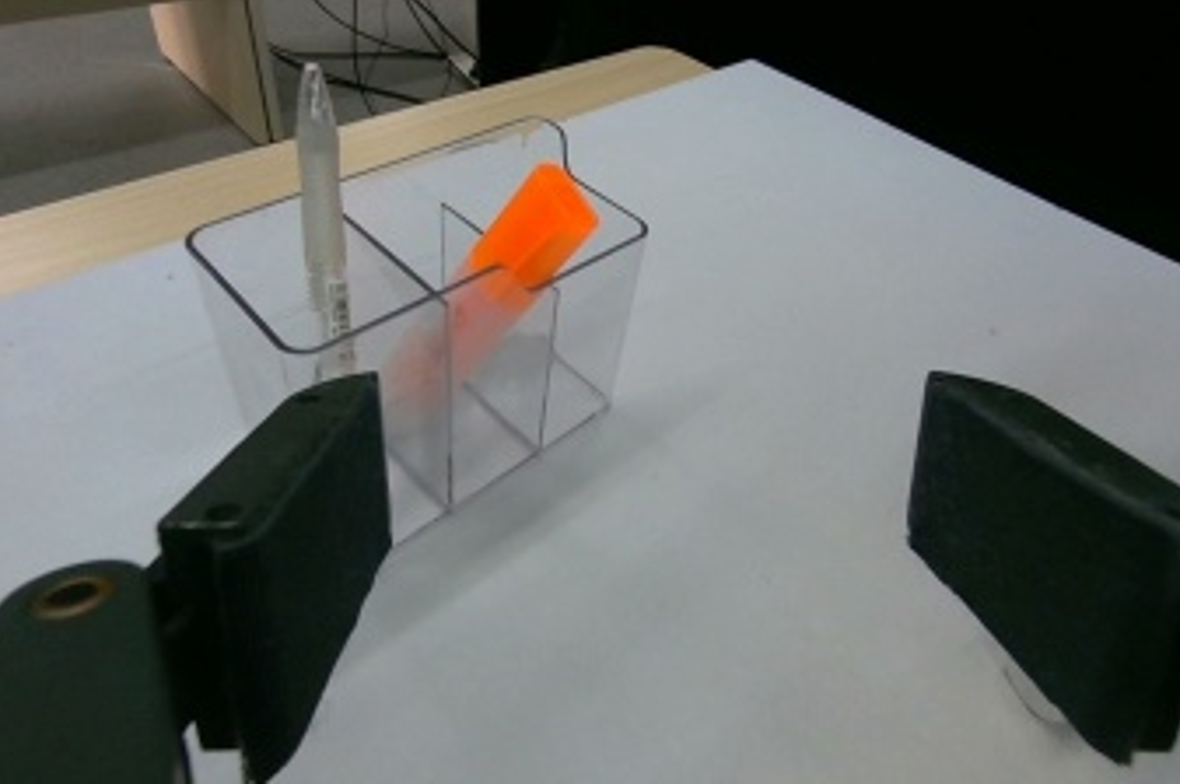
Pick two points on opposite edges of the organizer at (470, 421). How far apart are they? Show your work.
True size: about 11.2 cm
Edges: (391, 165), (497, 477)
Apparent size = sqrt((497 - 391)^2 + (477 - 165)^2) = 330 px
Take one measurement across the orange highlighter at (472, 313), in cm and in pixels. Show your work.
True size: about 7.7 cm
Edges: (406, 396), (577, 183)
Apparent size = sqrt((577 - 406)^2 + (396 - 183)^2) = 273 px
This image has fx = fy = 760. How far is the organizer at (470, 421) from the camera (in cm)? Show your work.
Distance = focal length * true size / apparent size = 760 * 11.2 / 330 = 25.8 cm
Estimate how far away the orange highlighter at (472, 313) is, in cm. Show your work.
Distance = focal length * true size / apparent size = 760 * 7.7 / 273 = 21.4 cm
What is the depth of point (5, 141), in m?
1.626
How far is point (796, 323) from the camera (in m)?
0.368
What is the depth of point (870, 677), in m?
0.242
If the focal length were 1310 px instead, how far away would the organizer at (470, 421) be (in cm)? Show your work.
Distance = focal length * true size / apparent size = 1310 * 11.2 / 330 = 44.5 cm
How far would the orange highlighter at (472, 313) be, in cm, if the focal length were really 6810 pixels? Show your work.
Distance = focal length * true size / apparent size = 6810 * 7.7 / 273 = 192.1 cm
